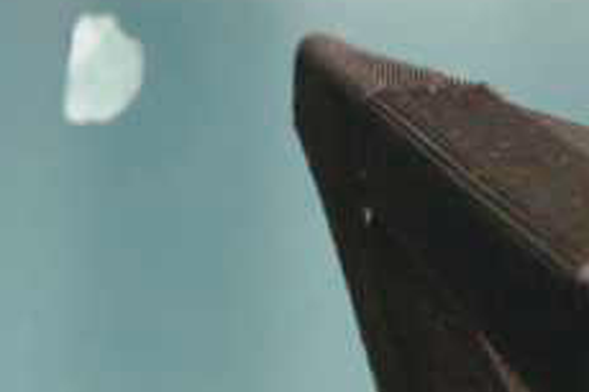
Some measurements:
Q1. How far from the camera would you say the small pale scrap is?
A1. 10.5 in.

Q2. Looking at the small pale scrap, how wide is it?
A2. 0.5 in.

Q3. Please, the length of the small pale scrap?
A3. 0.7 in.

